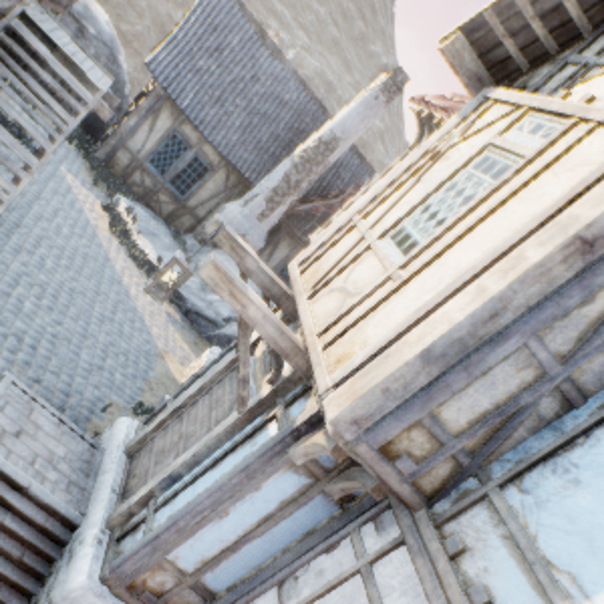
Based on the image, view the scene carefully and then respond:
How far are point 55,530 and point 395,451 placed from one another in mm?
3915

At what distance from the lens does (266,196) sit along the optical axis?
19.7 m

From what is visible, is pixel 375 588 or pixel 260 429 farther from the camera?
pixel 260 429

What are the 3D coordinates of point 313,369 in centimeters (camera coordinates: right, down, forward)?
(8, 61, 564)

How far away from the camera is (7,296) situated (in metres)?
10.3

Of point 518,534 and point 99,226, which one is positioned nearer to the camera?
point 518,534

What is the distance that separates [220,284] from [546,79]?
429 cm

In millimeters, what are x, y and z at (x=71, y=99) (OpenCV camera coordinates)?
(-3908, -3312, 11141)

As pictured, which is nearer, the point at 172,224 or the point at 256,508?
the point at 256,508

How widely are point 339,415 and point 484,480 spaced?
49.0 inches

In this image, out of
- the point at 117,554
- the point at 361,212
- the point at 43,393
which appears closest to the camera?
the point at 117,554

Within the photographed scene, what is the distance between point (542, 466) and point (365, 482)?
138 cm

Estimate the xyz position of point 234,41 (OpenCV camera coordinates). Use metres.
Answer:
(-2.12, -7.51, 20.46)

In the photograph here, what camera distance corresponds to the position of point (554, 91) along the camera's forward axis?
23.6ft

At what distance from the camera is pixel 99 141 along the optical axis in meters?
21.2

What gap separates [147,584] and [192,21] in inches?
683

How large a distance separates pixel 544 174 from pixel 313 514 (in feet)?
11.4

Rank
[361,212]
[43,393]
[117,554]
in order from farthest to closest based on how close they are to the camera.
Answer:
1. [43,393]
2. [361,212]
3. [117,554]

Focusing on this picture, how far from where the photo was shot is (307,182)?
1973cm

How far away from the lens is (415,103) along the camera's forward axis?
13.0m

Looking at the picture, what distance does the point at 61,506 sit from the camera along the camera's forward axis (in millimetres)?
6631

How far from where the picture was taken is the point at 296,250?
21.1m

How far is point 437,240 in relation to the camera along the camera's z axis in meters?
5.96
